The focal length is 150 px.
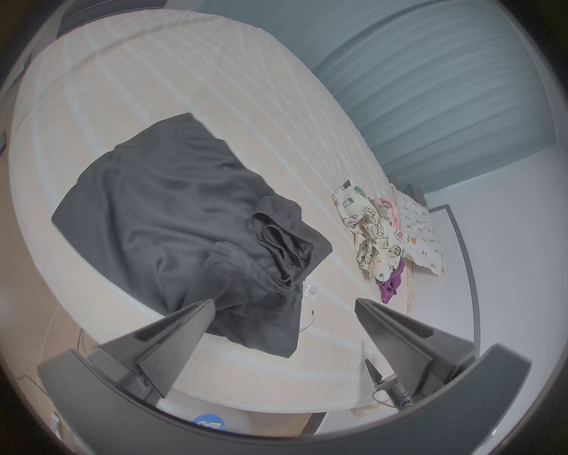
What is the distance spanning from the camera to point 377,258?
347 mm

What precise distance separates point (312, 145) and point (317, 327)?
17.08 inches

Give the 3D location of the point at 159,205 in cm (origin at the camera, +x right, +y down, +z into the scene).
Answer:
(-12.6, -2.3, 12.9)

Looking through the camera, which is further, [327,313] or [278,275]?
[327,313]

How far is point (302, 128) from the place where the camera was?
0.38 meters

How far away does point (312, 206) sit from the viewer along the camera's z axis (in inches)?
12.34

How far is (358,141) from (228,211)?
985mm

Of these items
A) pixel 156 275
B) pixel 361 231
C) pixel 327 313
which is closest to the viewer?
pixel 156 275

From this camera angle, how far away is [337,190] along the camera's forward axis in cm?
40.8

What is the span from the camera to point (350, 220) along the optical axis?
37.1 centimetres

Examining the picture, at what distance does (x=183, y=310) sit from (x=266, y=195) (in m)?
0.18

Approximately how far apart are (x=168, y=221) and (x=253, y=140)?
20.5 centimetres

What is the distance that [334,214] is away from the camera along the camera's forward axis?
36.0cm

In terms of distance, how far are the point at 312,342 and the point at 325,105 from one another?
2.953 feet

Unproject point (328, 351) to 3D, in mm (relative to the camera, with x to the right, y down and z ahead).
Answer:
(88, 241, 243)

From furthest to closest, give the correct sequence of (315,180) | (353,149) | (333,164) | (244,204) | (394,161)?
1. (394,161)
2. (353,149)
3. (333,164)
4. (315,180)
5. (244,204)

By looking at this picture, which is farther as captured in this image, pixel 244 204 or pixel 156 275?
pixel 244 204

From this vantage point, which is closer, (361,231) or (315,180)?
(315,180)

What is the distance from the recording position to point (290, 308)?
19.5 centimetres

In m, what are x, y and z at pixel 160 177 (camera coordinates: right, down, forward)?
(-0.134, -0.054, 0.135)

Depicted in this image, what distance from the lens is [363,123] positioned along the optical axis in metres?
1.13

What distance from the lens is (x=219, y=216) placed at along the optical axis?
0.17 m

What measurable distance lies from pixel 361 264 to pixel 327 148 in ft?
1.19
